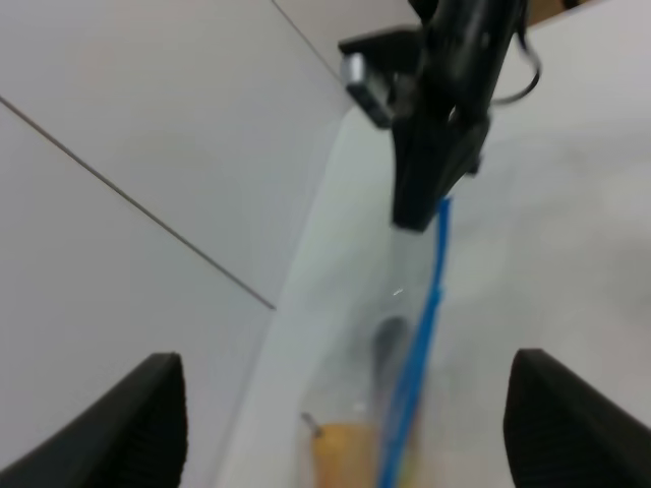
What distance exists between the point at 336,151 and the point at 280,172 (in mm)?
76

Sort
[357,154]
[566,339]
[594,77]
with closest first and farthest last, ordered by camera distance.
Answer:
[566,339], [594,77], [357,154]

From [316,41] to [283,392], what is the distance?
0.542 metres

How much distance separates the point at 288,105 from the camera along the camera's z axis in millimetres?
829

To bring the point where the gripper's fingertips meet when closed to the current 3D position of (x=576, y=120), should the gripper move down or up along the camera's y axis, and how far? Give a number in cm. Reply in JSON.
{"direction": "up", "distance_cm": 14.0}

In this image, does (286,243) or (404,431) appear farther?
(286,243)

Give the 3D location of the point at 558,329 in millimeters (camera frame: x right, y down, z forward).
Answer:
(156, 56, 426)

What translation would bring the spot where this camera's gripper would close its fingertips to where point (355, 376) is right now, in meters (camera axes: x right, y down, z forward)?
(0.017, 0.080, 0.403)

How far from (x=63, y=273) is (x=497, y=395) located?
39.3cm

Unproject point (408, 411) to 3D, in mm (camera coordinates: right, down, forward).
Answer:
(58, 123, 467)

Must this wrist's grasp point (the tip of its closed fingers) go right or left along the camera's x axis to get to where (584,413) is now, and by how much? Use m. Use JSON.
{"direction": "right", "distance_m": 0.035}

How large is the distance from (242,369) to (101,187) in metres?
0.245

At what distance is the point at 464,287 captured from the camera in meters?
0.505

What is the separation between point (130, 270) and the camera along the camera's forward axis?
0.616 meters

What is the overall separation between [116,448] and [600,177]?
1.534ft

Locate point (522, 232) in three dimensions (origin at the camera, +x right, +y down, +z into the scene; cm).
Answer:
(15.4, -1.3, 50.0)

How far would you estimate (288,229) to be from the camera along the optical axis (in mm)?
778

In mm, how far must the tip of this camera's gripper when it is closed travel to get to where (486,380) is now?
339

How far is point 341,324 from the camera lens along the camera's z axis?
58.2cm

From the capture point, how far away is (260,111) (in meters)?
0.790

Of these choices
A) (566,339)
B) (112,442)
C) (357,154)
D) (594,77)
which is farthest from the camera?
(357,154)

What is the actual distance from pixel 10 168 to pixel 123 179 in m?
0.106

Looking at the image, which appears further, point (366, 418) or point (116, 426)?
point (366, 418)

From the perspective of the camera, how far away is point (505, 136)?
58.4cm

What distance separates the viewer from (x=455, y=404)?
44.5 centimetres

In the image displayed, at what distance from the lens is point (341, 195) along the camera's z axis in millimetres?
717
